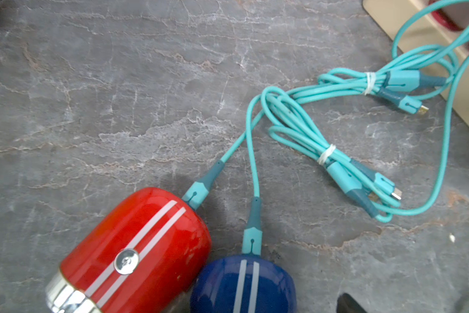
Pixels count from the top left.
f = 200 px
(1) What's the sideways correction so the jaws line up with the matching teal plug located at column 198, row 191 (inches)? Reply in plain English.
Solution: For the matching teal plug located at column 198, row 191: 1.5 inches left.
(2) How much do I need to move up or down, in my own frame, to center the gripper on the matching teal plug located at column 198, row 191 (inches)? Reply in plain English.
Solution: You need 1.2 inches up.
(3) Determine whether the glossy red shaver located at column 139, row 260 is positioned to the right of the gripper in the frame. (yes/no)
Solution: no
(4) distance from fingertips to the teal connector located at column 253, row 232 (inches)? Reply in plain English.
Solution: Approximately 1.3 inches.
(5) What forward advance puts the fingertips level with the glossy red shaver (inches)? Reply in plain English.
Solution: 0.3 inches forward.
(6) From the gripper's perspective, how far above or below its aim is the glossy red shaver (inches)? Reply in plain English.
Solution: Nudge it 0.6 inches up.
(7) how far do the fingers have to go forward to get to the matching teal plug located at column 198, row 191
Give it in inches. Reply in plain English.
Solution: The matching teal plug located at column 198, row 191: 1.7 inches.
